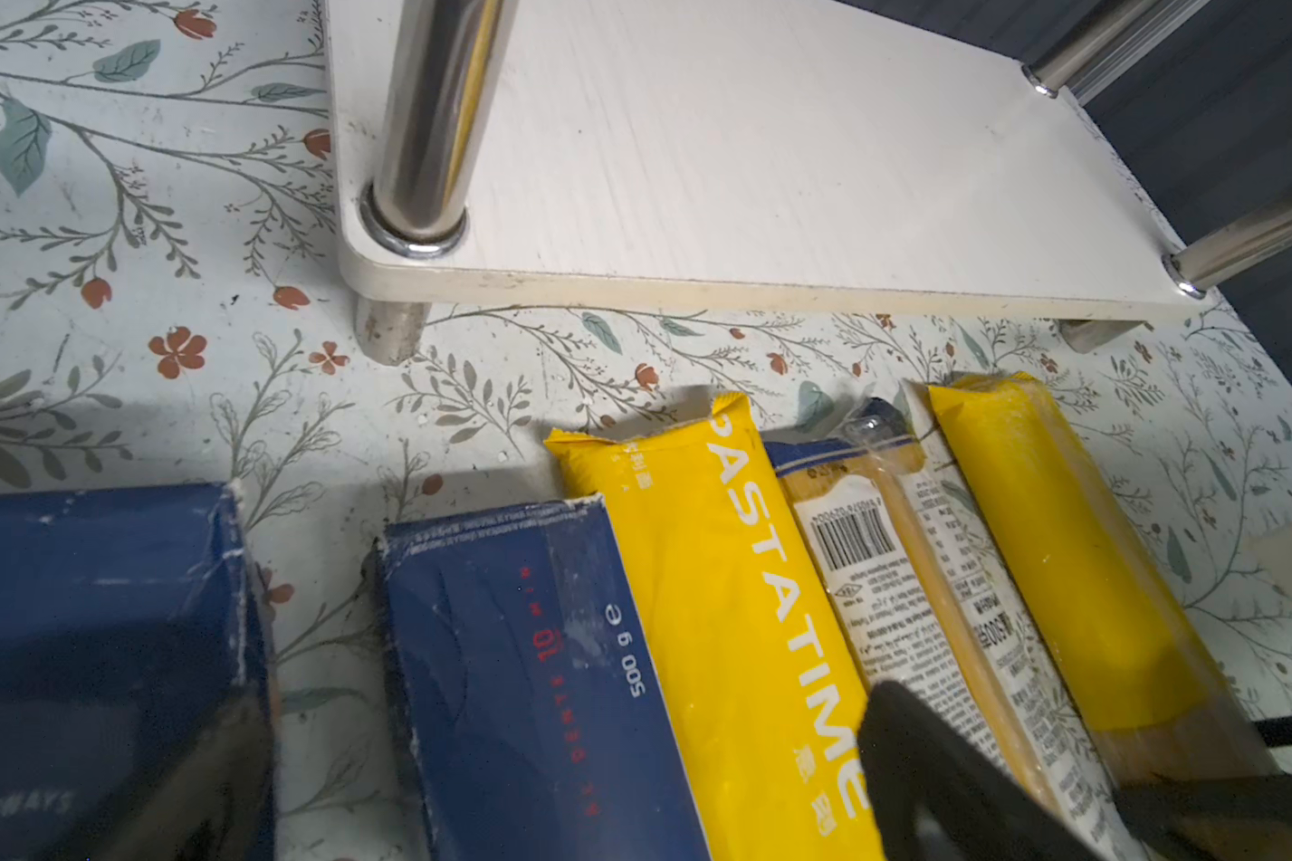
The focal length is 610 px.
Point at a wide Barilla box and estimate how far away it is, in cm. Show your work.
Position in the image: (522, 688)
Endpoints: (411, 754), (661, 692)
Apparent size = sqrt((661 - 411)^2 + (754 - 692)^2) = 258 px
True size: about 6.7 cm
Distance from the camera = focal length * true size / apparent size = 610 * 6.7 / 258 = 15.8 cm
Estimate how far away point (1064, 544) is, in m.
0.278
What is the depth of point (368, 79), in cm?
19.3
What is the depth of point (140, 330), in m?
0.196
